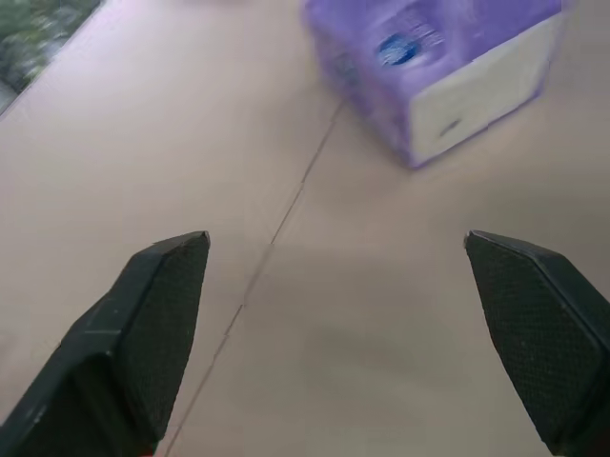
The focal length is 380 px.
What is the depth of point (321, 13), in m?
0.205
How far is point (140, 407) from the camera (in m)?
0.062
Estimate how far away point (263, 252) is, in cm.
20.0
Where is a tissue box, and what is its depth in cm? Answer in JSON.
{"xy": [437, 76], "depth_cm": 15.8}
